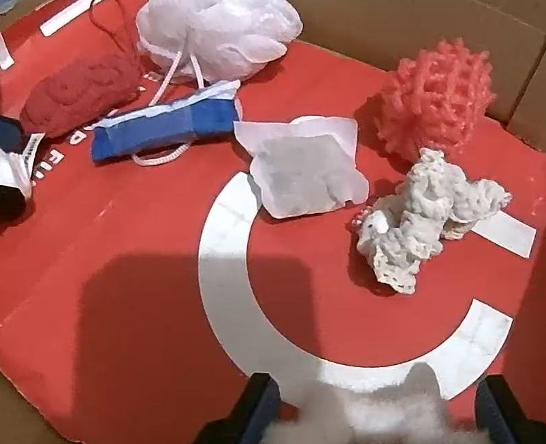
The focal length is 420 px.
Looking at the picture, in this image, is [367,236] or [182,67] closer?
[367,236]

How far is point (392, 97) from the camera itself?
6.79 inches

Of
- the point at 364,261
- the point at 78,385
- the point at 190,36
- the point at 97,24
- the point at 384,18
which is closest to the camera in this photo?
the point at 78,385

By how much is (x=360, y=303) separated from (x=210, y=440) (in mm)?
90

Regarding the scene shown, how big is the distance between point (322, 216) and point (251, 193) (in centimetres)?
3.4

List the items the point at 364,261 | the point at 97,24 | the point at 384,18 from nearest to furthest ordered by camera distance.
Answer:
the point at 364,261
the point at 384,18
the point at 97,24

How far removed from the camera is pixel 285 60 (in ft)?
0.837

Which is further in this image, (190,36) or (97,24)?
(97,24)

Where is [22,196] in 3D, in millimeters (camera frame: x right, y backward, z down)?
(-130, -189, -17)

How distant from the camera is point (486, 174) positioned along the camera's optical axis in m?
0.200

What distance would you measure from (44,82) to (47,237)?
0.097m

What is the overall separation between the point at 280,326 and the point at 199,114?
107mm

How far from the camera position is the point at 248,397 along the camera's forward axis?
102 millimetres

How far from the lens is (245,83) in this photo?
0.240 m

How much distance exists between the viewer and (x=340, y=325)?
154 millimetres

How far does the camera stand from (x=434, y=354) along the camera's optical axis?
145mm

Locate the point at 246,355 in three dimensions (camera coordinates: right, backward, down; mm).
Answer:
(-11, -148, 48)

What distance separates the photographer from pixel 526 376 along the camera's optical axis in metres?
0.131

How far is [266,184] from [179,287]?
0.055 metres

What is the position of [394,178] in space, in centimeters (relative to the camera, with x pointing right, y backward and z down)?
(5.8, -19.8, -2.2)

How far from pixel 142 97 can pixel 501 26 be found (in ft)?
0.668

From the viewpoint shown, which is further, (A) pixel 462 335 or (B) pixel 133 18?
(B) pixel 133 18

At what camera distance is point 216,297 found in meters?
0.161
